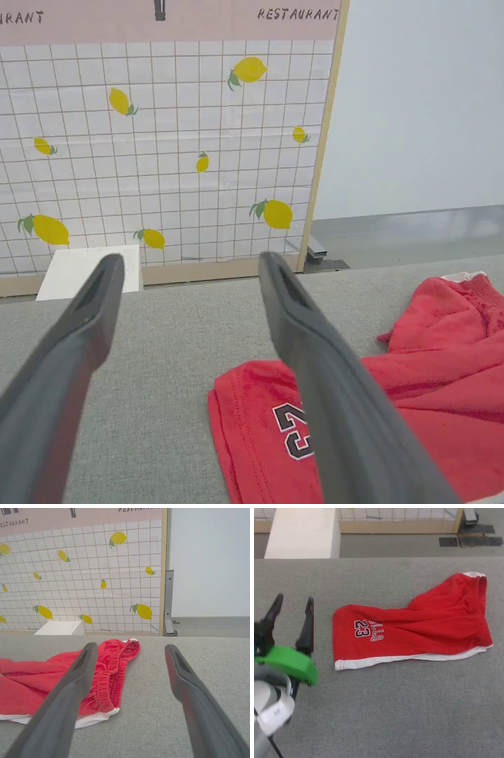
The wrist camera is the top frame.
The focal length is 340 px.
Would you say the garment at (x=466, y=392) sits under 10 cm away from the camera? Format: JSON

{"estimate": false}

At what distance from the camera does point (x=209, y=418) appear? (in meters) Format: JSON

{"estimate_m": 0.261}

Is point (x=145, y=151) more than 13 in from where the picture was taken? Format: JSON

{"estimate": true}

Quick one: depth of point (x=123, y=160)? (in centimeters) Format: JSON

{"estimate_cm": 74.7}

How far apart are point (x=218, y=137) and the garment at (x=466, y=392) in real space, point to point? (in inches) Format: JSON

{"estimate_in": 26.5}

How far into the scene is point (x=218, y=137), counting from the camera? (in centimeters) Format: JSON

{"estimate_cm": 79.0}

